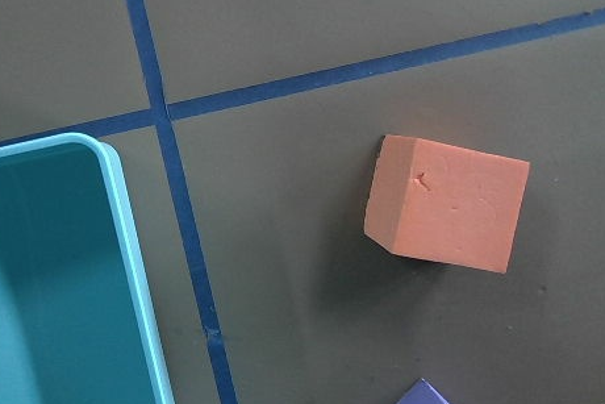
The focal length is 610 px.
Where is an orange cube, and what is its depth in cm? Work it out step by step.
Pixel: (447, 203)
Endpoints: (369, 188), (517, 220)
Size in the image = √((517 - 369)² + (220 - 188)²) = 151 px
Actual size ≈ 8.2 cm
Distance from the camera = focal length × actual size / size in the image = 610 × 8.2 / 151 = 33.1 cm
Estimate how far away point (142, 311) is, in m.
0.259
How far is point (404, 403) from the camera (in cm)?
37.5
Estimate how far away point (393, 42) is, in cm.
36.3
